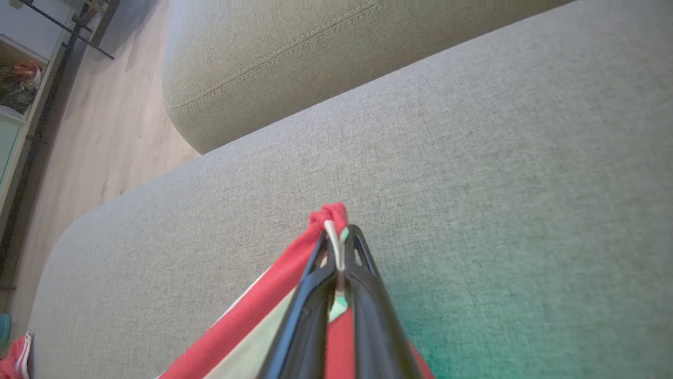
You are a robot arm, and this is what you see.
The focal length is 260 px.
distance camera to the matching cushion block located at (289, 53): 0.33 m
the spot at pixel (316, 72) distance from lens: 0.33 m
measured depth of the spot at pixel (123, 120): 1.18 m
